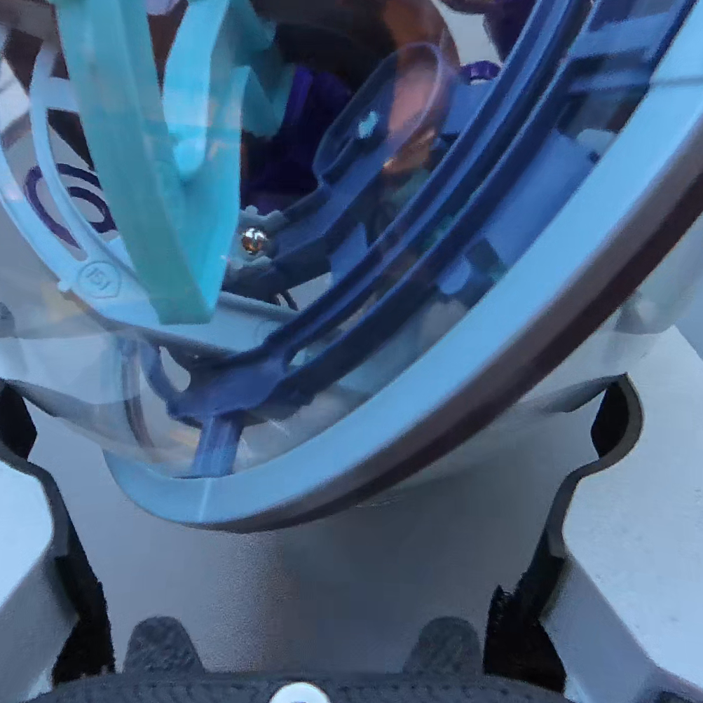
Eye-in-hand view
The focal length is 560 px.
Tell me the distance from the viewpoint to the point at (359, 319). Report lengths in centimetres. 6.9 cm
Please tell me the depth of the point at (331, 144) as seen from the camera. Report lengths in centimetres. 7.9 cm
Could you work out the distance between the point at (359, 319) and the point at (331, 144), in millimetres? 28 mm
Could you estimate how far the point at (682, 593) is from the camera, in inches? 2.7 in
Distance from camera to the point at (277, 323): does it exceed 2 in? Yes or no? yes
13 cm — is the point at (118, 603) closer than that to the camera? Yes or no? no
